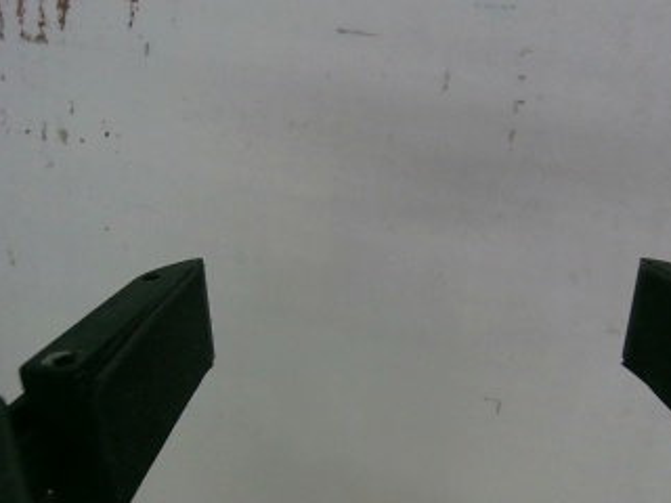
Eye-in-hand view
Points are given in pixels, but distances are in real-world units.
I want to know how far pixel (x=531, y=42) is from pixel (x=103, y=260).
8.0in
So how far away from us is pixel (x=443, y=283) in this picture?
7.0in
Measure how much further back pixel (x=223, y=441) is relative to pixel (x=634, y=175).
2.5in
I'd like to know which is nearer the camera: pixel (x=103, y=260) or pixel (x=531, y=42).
pixel (x=531, y=42)
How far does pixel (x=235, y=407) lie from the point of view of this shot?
8.4in
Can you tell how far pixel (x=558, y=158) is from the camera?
6.3in
